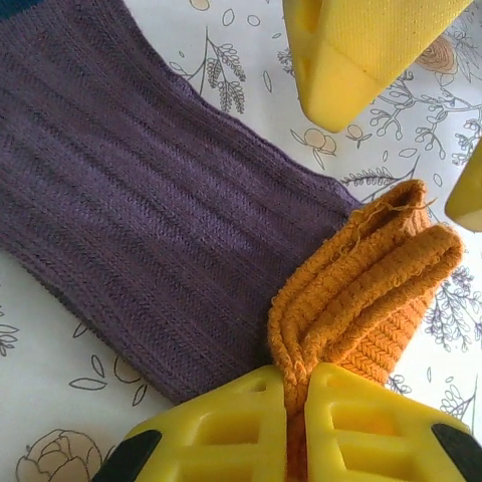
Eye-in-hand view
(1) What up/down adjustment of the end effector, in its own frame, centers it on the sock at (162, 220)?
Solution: 3.1 centimetres up
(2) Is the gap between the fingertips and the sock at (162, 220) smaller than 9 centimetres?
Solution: yes
